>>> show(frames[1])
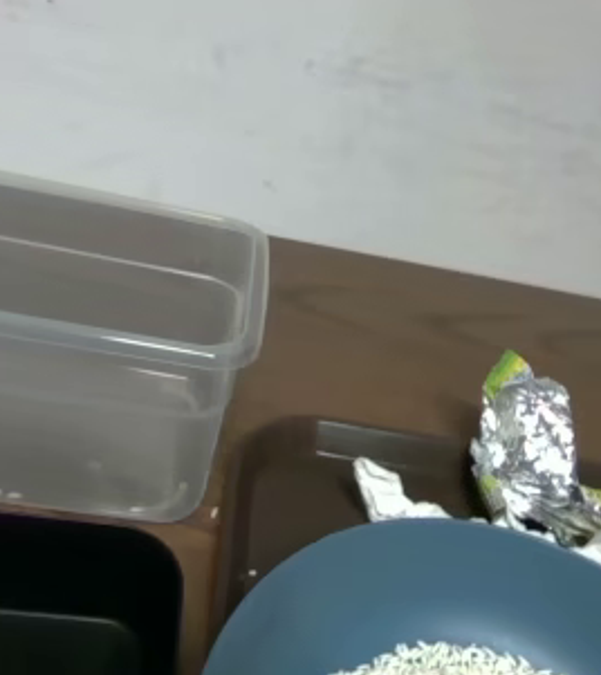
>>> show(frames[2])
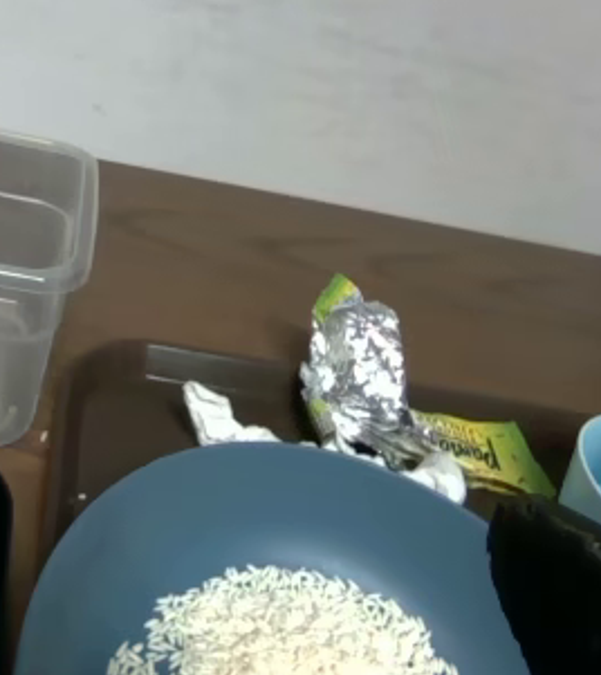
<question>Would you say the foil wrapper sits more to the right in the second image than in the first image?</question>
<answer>no</answer>
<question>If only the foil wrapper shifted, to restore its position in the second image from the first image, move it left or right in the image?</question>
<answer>left</answer>
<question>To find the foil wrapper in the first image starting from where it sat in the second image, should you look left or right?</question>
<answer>right</answer>
